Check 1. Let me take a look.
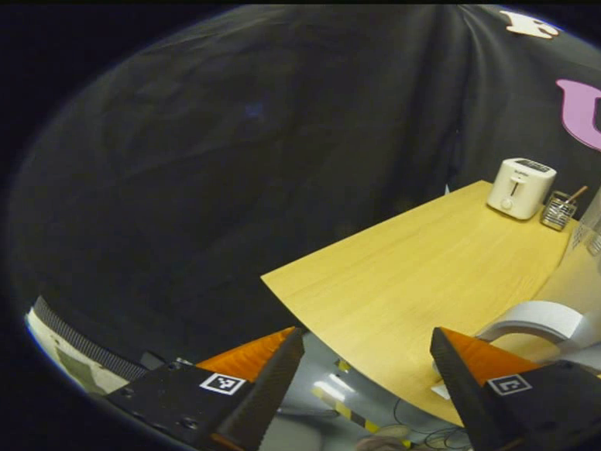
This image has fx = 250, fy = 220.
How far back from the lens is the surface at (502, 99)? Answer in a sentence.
Judging by eye, the surface at (502, 99) is 475mm from the camera.

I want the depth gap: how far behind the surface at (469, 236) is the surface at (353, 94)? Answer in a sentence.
Along the optical axis, the surface at (353, 94) is offset behind the surface at (469, 236) by 80mm.

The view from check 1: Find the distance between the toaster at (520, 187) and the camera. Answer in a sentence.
Along the camera's viewing axis, the toaster at (520, 187) is 385mm out.

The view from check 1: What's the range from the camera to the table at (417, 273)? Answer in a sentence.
Measured from the camera, the table at (417, 273) is 349mm away.

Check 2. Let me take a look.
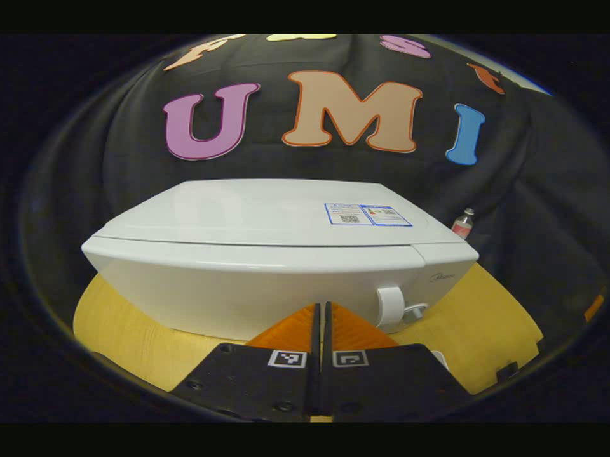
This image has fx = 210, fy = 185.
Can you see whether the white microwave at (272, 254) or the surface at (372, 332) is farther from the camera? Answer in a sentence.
Of the white microwave at (272, 254) and the surface at (372, 332), the more remote from the camera is the white microwave at (272, 254).

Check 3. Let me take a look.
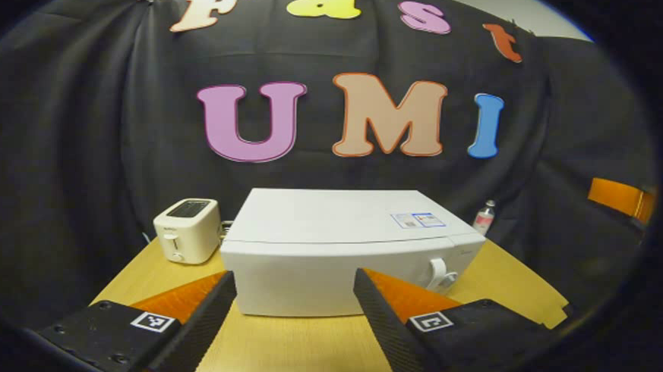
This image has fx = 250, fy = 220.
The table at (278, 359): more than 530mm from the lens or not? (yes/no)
No.

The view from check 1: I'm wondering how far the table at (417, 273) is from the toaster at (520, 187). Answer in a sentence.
The vector from the toaster at (520, 187) to the table at (417, 273) has a length of 361mm.

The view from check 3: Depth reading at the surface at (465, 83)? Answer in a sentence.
From where the picture was taken, the surface at (465, 83) is about 627mm away.

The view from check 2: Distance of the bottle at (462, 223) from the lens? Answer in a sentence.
The bottle at (462, 223) appears at a camera distance of 465mm.

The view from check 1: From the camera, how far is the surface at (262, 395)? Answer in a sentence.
The distance from the camera to the surface at (262, 395) is 78mm.

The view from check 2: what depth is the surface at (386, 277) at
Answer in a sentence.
The depth of the surface at (386, 277) is 146mm.

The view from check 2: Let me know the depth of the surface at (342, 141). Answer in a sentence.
The camera is separated from the surface at (342, 141) by 469mm.

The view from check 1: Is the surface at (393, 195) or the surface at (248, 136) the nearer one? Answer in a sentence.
Looking at the surface at (393, 195) and the surface at (248, 136), the camera sits closer to the surface at (248, 136).

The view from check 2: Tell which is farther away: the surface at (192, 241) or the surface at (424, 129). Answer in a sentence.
Between the surface at (192, 241) and the surface at (424, 129), the object deeper in the scene is the surface at (424, 129).

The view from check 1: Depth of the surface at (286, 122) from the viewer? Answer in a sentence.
From the lens, the surface at (286, 122) is about 483mm away.

